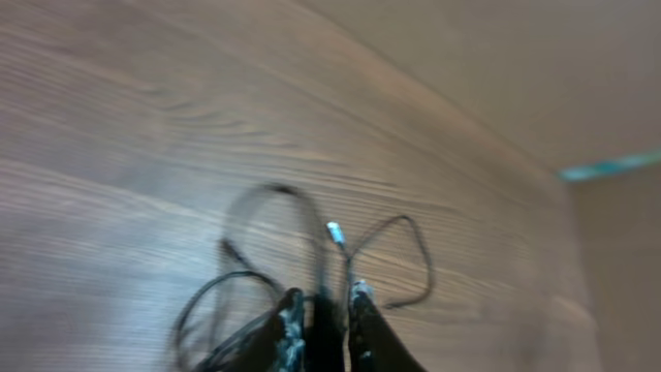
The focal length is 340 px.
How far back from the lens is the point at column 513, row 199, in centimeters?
79.5 centimeters
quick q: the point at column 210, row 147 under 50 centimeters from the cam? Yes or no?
yes
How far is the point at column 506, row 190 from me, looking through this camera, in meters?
0.786 meters
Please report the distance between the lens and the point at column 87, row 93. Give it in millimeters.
322 millimeters
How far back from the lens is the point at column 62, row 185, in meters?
0.292 meters
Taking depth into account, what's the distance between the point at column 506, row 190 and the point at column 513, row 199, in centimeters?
3.3 centimeters
